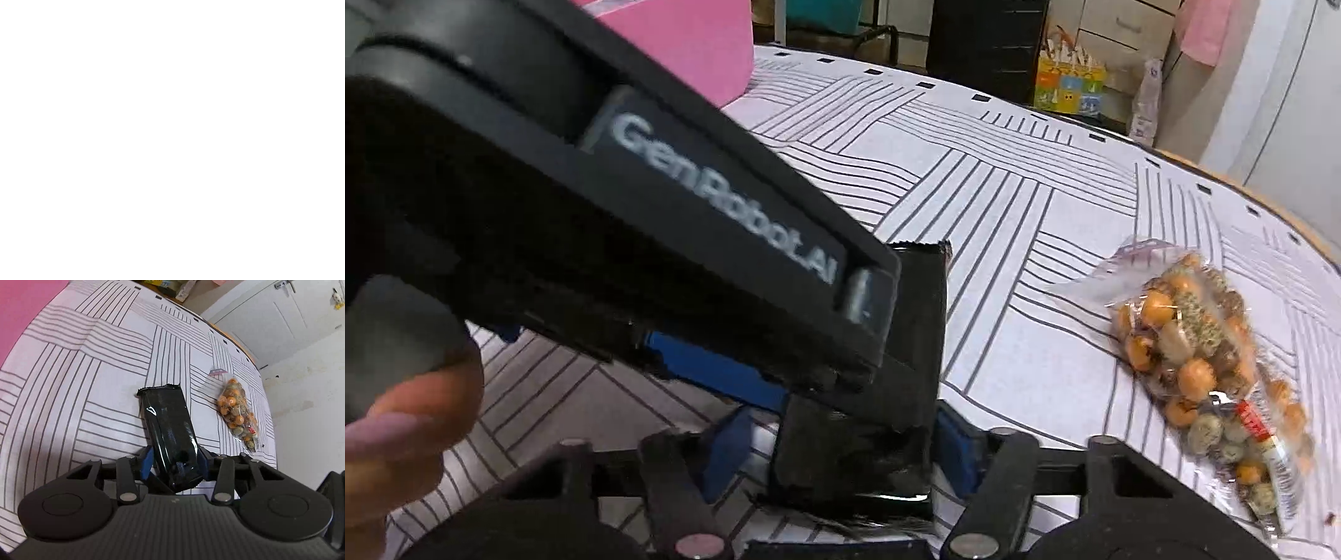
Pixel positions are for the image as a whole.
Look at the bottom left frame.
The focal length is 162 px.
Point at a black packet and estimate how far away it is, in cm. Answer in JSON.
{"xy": [170, 431], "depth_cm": 15.8}
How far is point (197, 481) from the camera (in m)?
0.15
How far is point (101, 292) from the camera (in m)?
0.20
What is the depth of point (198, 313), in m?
1.10
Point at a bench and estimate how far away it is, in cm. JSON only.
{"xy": [107, 366], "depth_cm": 16.7}
